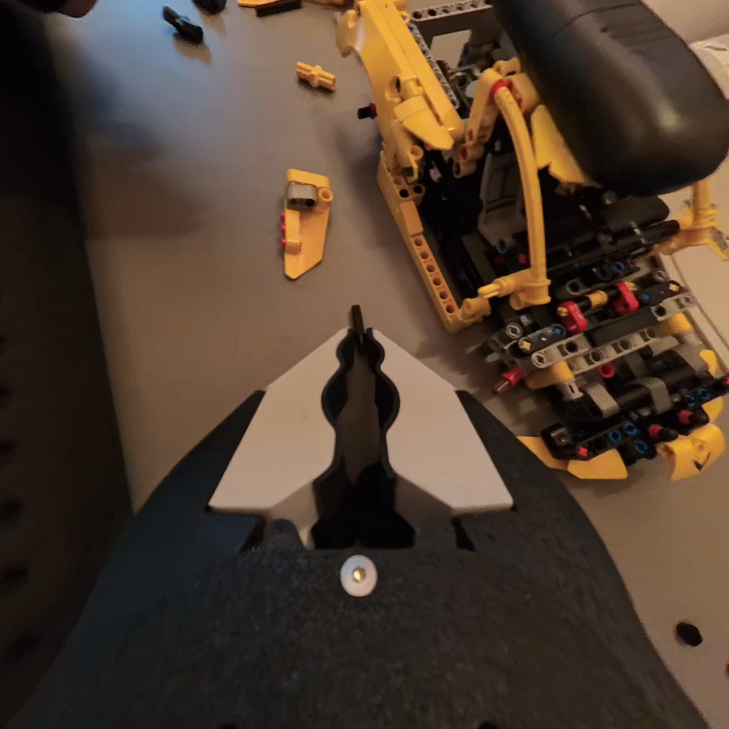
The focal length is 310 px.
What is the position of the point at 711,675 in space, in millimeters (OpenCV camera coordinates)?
(145, 130, 128)

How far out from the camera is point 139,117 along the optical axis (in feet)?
0.58

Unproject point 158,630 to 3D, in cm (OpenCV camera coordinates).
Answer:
(-3.0, 3.8, 4.4)

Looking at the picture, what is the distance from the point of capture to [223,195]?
168mm

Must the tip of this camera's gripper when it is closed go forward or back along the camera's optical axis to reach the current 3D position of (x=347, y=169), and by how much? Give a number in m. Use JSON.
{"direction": "forward", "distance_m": 0.027}

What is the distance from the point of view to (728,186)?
18.1 cm

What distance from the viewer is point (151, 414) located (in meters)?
0.14

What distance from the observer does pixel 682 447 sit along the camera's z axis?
0.12 meters

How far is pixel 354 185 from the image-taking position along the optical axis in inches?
6.96

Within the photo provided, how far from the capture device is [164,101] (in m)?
0.18

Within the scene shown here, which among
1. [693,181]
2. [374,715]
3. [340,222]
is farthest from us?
[340,222]

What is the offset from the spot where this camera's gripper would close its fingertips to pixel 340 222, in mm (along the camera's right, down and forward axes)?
(-13, -64, 18)

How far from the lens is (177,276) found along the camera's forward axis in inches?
6.09

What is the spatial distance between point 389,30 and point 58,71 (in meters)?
0.20

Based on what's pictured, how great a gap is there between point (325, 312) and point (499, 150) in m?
0.10

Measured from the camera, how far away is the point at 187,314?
0.15 m

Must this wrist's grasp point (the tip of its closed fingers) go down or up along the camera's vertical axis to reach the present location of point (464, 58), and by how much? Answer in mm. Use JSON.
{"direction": "up", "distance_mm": 161}

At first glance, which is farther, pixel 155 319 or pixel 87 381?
pixel 155 319

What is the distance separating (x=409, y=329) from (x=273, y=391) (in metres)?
0.09

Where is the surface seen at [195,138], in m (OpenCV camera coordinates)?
(-0.097, -0.130, 0.176)

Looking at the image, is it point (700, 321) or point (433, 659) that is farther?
point (700, 321)

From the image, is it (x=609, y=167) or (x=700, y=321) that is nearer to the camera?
(x=609, y=167)

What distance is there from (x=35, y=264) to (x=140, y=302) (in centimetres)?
3.9

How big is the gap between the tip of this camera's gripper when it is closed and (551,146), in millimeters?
100

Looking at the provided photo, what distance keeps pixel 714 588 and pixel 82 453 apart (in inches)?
10.81

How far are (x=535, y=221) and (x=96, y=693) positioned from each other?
0.487 ft

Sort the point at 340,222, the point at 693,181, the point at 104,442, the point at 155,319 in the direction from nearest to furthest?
the point at 693,181 → the point at 104,442 → the point at 155,319 → the point at 340,222
